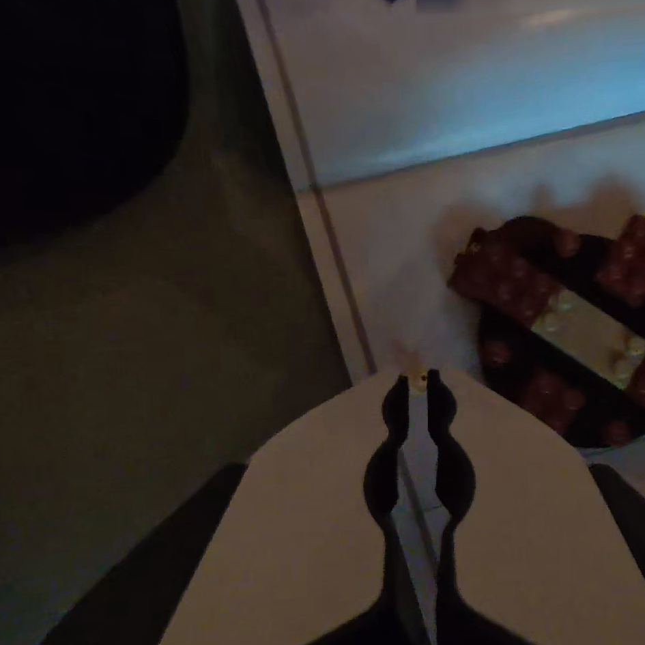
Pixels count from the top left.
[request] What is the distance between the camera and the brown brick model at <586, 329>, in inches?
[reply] That's 5.8 inches.
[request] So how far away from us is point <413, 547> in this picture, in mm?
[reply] I'd say 143 millimetres.
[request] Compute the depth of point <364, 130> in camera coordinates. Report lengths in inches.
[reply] Maybe 6.9 inches.
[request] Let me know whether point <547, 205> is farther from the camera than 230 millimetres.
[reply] No
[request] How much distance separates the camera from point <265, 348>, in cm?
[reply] Maybe 16.5 centimetres.
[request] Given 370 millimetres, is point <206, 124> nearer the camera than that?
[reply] Yes
